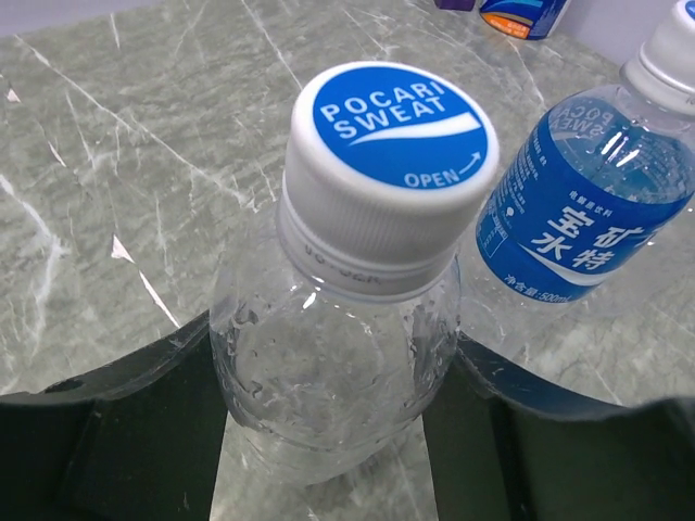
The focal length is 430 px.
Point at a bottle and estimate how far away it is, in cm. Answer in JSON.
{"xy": [602, 174], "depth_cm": 14.5}
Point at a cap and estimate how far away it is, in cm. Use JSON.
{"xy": [392, 160], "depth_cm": 5.9}
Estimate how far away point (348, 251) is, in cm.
6.7
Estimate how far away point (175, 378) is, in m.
0.09
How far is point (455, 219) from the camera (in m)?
0.06
